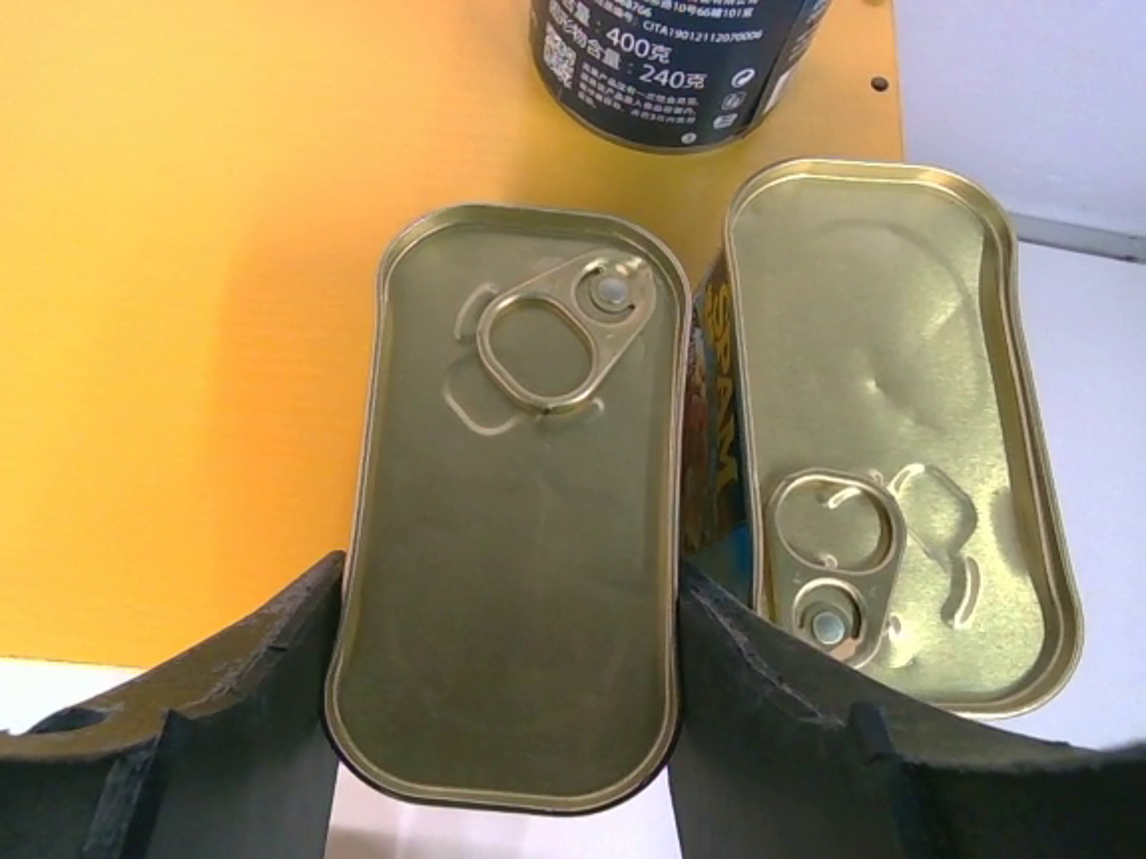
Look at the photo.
longest extent of the flat gold-lidded tin (centimetres) = 9.3
the flat gold-lidded tin - width (centimetres) = 4.9
depth order the dark grey can vs the flat gold-lidded tin - farther = dark grey can
